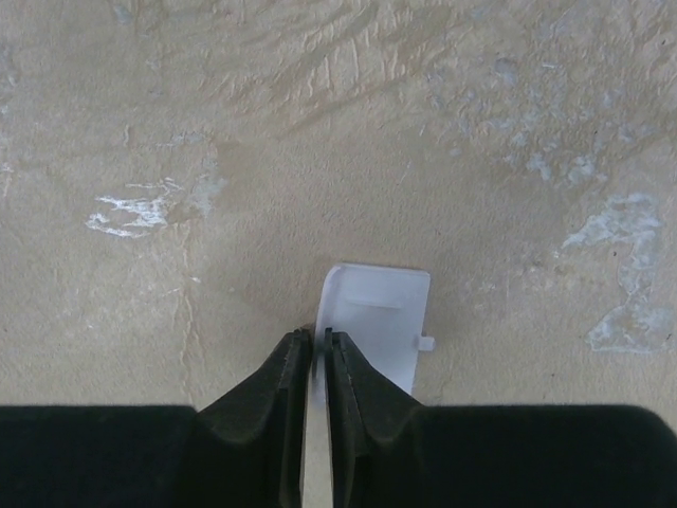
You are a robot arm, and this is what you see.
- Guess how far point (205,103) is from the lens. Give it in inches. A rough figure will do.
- Roughly 5 inches.
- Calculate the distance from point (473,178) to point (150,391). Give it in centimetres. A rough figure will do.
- Roughly 13 centimetres.
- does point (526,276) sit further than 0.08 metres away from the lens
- Yes.
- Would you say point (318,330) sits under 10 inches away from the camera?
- Yes.
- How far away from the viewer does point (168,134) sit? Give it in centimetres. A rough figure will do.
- Roughly 14 centimetres.
